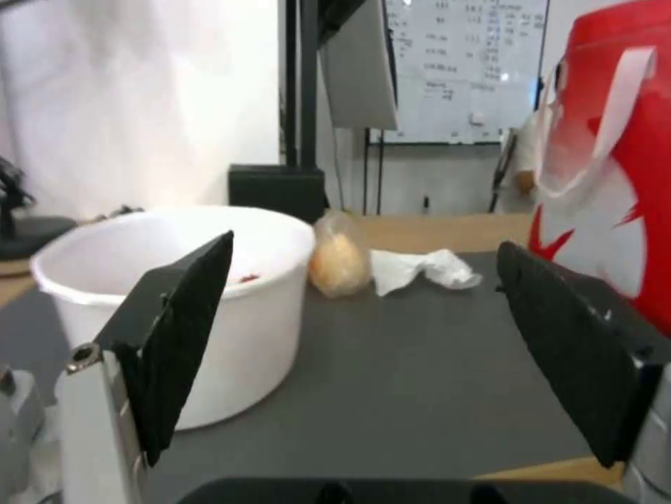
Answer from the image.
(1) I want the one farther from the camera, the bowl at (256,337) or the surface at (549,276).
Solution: the bowl at (256,337)
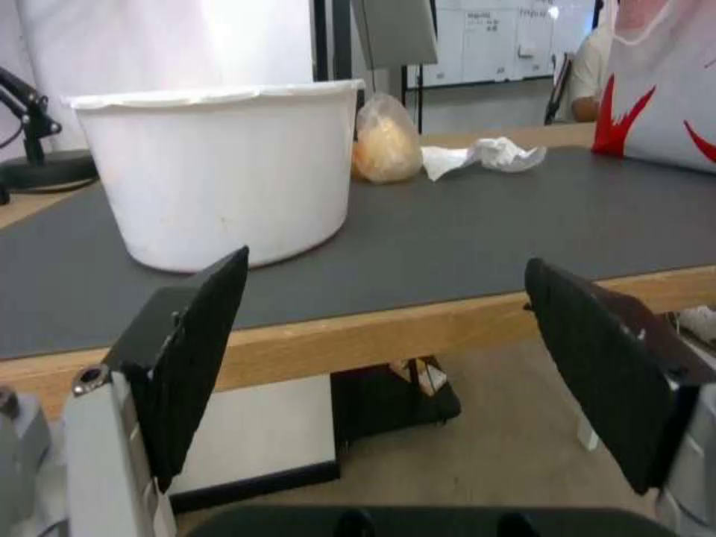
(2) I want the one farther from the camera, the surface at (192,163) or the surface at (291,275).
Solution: the surface at (291,275)
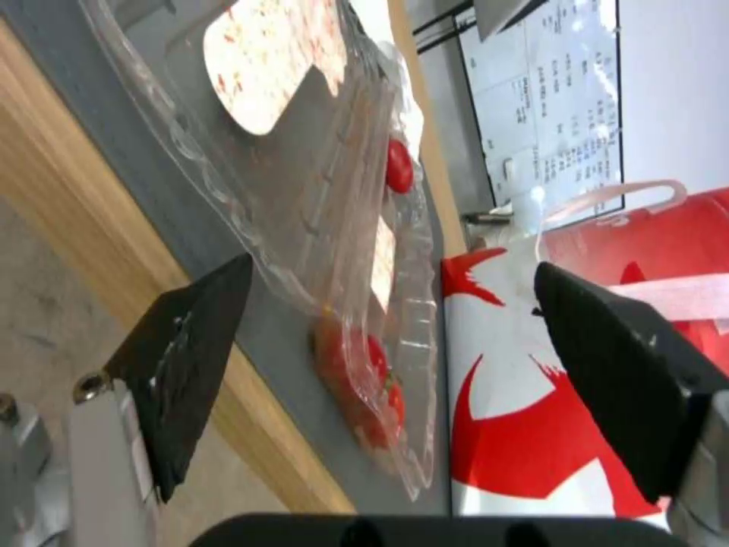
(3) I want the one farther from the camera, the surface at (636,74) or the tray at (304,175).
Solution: the surface at (636,74)
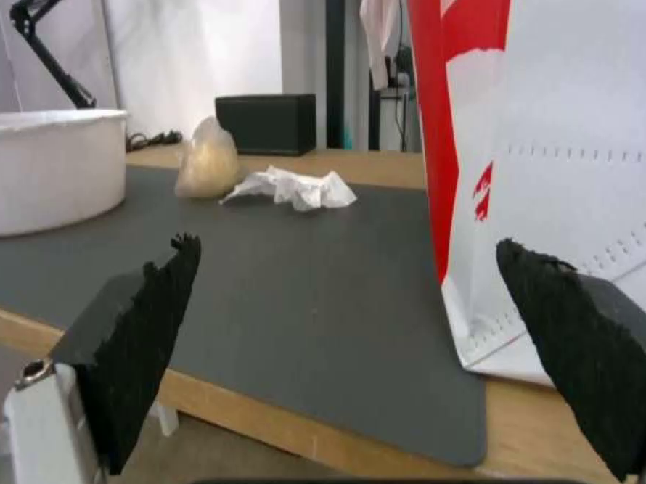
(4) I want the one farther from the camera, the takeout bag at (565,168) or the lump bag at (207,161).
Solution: the lump bag
